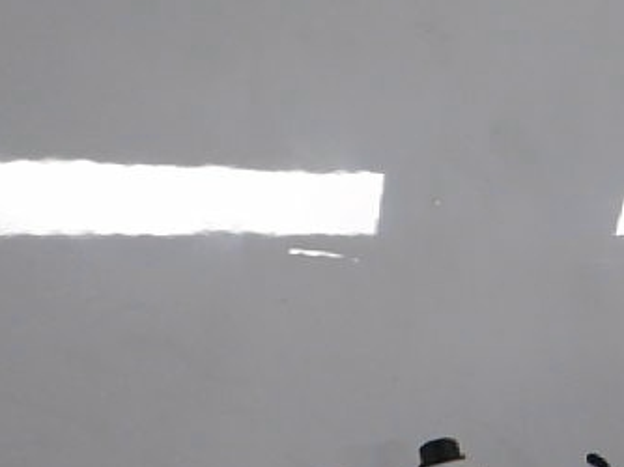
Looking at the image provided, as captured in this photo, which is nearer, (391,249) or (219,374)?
(219,374)

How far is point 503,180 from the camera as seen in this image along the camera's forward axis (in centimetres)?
37.0

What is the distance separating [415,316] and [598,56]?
0.172 metres

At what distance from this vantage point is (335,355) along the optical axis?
0.309 metres

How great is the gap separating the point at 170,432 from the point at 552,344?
15.6 cm

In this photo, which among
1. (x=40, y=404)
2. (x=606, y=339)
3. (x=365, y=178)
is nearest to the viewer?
(x=40, y=404)

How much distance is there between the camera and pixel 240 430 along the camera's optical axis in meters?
0.285

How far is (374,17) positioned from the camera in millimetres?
364

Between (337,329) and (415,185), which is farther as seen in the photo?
(415,185)

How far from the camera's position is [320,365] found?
30.5 centimetres

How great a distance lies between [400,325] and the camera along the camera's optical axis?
32.4 cm

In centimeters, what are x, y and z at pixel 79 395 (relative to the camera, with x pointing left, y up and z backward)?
(6.6, -4.6, -26.9)

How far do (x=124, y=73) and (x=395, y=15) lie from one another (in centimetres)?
11.7

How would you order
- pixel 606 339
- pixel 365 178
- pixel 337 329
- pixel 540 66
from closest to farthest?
pixel 337 329 < pixel 365 178 < pixel 606 339 < pixel 540 66

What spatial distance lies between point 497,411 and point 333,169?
10.7 cm

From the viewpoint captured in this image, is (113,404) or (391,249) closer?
(113,404)

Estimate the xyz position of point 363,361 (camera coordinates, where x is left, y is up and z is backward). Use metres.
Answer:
(-0.017, -0.044, -0.313)

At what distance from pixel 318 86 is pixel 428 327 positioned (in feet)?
0.319

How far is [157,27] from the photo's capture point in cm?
31.9

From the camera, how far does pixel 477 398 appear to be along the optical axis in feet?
1.078

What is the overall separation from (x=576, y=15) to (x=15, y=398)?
11.61 inches

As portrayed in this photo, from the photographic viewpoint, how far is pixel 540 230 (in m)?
0.371

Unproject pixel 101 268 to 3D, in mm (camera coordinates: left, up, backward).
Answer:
(63, -11, -284)
